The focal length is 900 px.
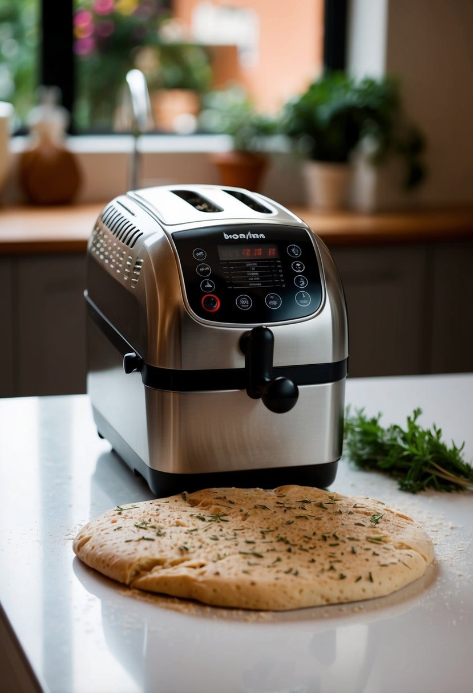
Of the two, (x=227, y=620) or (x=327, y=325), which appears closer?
(x=227, y=620)

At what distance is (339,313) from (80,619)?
1.35 ft

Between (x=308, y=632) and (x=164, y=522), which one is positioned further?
(x=164, y=522)

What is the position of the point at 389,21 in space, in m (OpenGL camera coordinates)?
(0.53, 1.11, -3.09)

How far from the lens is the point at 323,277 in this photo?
95 cm

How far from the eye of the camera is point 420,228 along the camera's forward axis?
2771 millimetres

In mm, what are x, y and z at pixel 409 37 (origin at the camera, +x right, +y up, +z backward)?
(602, 1072, -3131)

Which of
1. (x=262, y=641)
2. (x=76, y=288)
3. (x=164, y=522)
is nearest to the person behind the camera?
(x=262, y=641)

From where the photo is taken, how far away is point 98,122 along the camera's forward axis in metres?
3.24

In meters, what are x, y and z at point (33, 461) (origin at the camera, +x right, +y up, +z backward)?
(-0.24, -0.14, -1.07)

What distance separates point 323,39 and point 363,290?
3.82ft

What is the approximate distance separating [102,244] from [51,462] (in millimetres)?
268

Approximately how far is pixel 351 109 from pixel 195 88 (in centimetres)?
69

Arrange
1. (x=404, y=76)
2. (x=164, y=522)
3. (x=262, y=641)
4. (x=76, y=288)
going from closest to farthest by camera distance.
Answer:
(x=262, y=641)
(x=164, y=522)
(x=76, y=288)
(x=404, y=76)

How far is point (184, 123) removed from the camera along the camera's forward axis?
335 centimetres

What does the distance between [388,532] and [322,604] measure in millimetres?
134

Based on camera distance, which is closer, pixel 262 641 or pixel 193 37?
pixel 262 641

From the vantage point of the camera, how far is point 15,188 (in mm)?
3014

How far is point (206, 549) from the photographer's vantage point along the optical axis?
0.79m

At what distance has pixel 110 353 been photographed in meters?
1.04

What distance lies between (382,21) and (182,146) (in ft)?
2.68

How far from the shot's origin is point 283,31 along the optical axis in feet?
11.3

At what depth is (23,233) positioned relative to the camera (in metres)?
2.42
